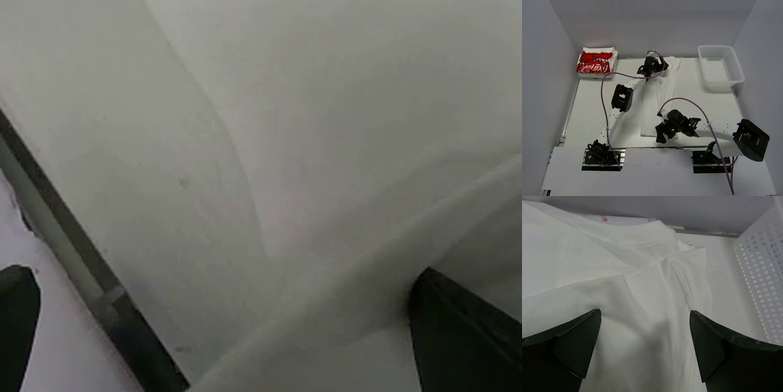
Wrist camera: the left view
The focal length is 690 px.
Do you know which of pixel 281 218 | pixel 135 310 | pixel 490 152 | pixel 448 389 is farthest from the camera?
pixel 135 310

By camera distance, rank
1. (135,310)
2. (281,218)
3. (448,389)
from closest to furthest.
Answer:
(448,389) → (281,218) → (135,310)

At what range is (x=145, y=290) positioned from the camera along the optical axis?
0.616 ft

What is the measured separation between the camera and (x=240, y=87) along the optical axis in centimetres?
16.2

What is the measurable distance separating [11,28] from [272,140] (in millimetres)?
83

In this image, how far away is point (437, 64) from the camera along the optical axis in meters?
0.14

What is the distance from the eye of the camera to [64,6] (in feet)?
0.59

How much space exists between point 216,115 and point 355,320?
5.8 cm

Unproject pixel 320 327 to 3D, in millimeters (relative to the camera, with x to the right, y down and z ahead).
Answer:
(14, 31, 161)

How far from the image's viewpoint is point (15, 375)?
0.438 ft

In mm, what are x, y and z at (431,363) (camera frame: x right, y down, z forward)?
(33, 32, 133)

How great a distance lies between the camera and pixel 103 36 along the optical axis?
0.18 m

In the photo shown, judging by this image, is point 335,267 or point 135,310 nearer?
point 335,267

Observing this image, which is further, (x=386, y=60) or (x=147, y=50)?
(x=147, y=50)

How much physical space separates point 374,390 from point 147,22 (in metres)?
0.10

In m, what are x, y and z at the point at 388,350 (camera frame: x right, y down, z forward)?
(0.029, 0.036, 0.159)

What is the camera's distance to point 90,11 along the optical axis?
176 millimetres

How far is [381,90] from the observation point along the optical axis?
148 millimetres

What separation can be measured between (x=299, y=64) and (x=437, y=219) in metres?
0.05

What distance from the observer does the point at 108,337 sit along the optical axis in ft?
0.62

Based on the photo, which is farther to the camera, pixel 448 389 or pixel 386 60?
pixel 386 60

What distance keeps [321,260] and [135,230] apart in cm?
5.3

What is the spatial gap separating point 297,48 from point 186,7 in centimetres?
3.0
